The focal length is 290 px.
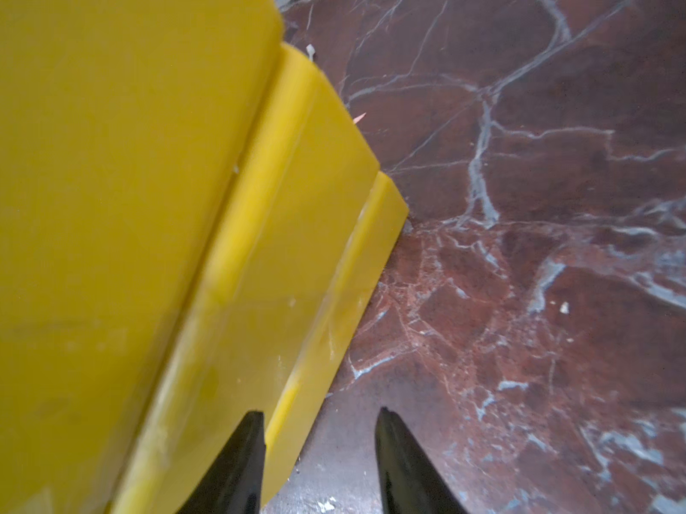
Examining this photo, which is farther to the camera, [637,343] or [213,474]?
[637,343]

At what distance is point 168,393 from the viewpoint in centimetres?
7.5

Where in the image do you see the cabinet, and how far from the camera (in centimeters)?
(72, 223), 4.7 centimeters

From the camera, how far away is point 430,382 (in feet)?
0.620

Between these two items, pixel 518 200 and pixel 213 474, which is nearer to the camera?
pixel 213 474

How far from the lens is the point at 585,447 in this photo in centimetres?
16.0

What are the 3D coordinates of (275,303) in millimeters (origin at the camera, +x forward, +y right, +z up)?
(100, -24, -15)

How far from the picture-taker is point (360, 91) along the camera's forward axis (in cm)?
22.8

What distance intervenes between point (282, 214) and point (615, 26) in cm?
21.9

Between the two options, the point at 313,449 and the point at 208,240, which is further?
the point at 313,449

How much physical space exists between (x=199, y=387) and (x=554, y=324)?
18.1 cm

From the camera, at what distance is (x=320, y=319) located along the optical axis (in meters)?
0.142

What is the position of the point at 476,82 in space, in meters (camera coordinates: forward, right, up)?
(0.197, 0.086, 0.106)

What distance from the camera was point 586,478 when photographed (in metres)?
0.158

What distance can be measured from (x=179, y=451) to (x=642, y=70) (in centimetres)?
26.8

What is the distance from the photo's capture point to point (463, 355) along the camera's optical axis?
0.603 ft

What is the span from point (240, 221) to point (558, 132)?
0.192 m

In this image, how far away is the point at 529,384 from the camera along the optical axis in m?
0.171
